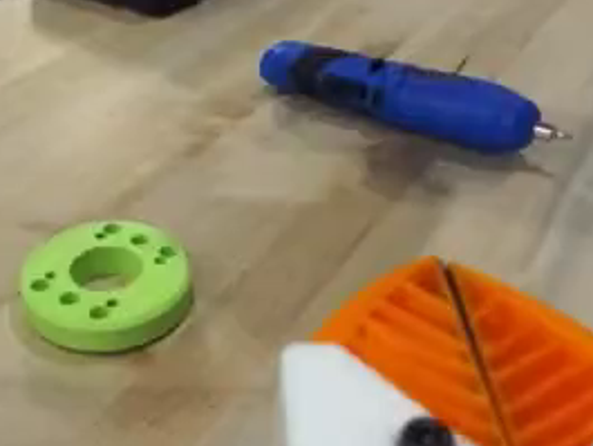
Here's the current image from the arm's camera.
Prompt: Hey, which is nearer the camera, the surface at (168, 12) or the surface at (186, 137)?
[A] the surface at (186, 137) [B] the surface at (168, 12)
Response: A

Prompt: the depth at the surface at (151, 252)?
[A] 658 mm [B] 1539 mm [C] 430 mm [D] 1006 mm
Response: C

Prompt: What is the depth value of the surface at (493, 88)?
[A] 555 mm [B] 915 mm
Response: A

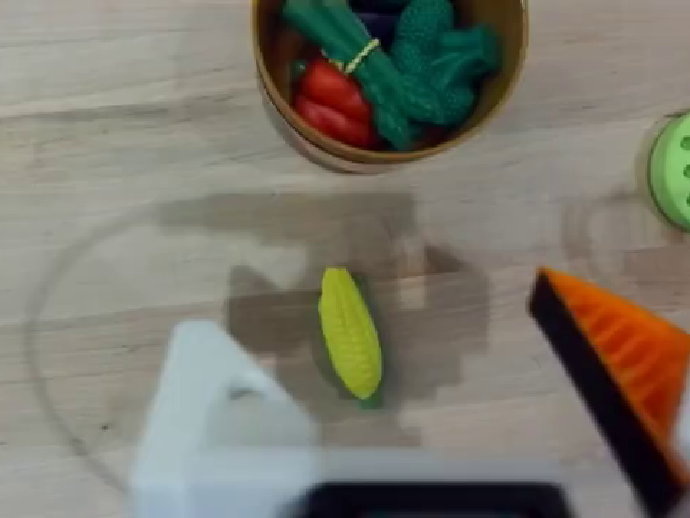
Prompt: the depth at the surface at (312, 189)?
[A] 536 mm [B] 356 mm [C] 237 mm
Response: B

Prompt: What is the depth value of the vegetable at (350, 330)?
[A] 327 mm [B] 225 mm
Response: A

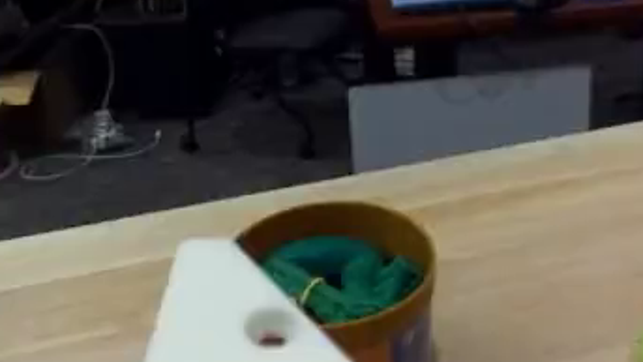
Prompt: the depth at the holder at (407, 349)?
[A] 624 mm [B] 271 mm [C] 411 mm
Response: C

Prompt: What is the depth value of the surface at (255, 105)?
[A] 6002 mm [B] 20269 mm [C] 11030 mm [D] 3266 mm
Response: D

